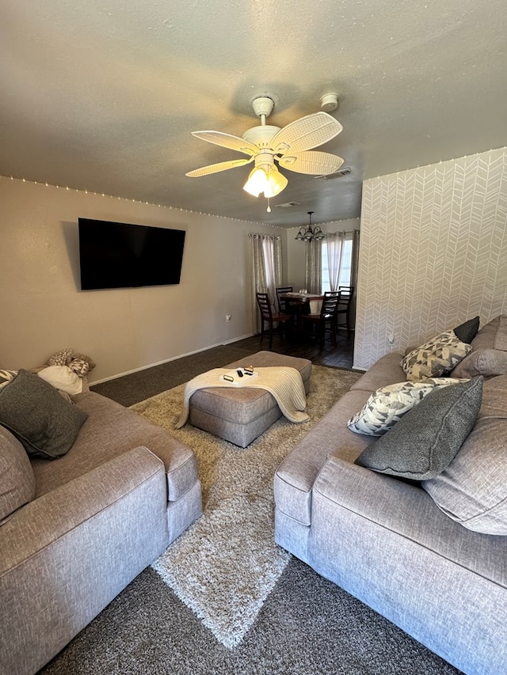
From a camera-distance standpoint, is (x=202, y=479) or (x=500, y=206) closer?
(x=202, y=479)

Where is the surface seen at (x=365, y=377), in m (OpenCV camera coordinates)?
(0.91, 0.33, 2.22)

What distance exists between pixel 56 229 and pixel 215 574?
3.57 meters

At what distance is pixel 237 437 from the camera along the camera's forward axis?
215 cm

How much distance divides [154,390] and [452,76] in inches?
140

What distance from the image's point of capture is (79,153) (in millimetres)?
2260

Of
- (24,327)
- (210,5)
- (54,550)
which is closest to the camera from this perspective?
(54,550)

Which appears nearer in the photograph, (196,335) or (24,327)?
(24,327)

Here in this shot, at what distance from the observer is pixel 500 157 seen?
8.43ft

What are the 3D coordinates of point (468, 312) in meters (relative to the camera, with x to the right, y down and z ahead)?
(2.35, -0.28, 2.99)

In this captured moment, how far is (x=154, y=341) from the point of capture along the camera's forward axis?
4168 millimetres

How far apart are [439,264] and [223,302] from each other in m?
3.37

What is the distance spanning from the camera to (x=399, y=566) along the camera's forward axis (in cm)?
90

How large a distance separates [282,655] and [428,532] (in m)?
0.72

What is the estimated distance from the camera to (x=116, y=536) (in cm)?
108

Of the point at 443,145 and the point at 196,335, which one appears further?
the point at 196,335

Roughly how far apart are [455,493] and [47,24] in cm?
234

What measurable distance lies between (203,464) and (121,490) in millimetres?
953

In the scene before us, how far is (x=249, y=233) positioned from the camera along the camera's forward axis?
5.48 meters

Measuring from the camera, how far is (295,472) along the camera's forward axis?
48.6 inches

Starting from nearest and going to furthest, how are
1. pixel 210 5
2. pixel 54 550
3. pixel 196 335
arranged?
1. pixel 54 550
2. pixel 210 5
3. pixel 196 335

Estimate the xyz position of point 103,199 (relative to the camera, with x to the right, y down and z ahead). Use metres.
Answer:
(-1.87, -1.72, 3.41)

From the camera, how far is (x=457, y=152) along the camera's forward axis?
2580 millimetres
